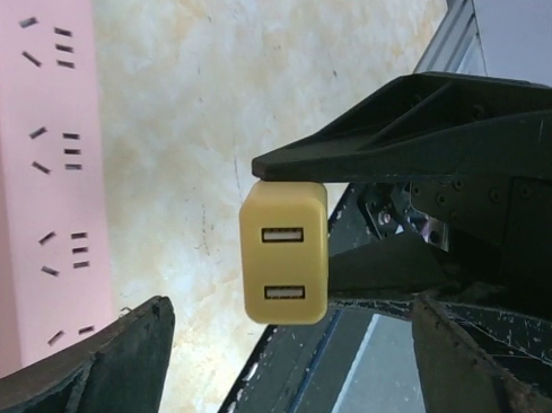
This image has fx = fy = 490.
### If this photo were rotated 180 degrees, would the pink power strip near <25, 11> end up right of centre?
yes

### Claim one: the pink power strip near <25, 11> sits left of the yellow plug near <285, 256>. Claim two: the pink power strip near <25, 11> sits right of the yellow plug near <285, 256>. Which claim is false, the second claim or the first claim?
the second claim

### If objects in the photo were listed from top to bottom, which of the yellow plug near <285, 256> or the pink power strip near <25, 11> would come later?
the yellow plug

